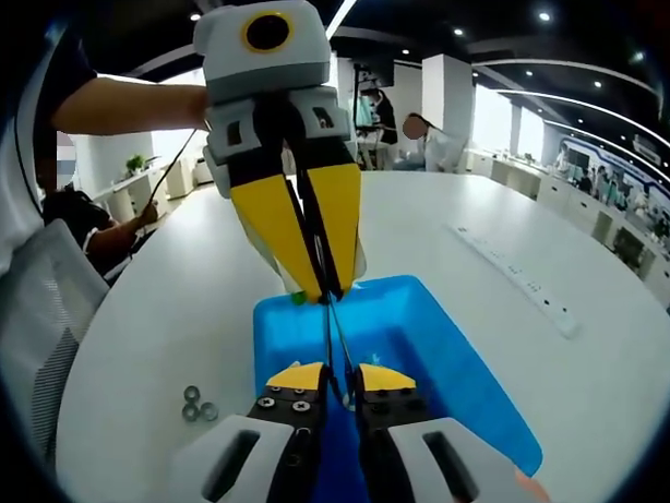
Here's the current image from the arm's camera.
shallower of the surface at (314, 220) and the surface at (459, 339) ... the surface at (314, 220)
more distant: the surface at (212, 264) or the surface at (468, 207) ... the surface at (468, 207)
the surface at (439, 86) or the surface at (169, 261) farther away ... the surface at (439, 86)
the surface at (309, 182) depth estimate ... 0.084 m
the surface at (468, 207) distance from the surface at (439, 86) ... 3.725 m
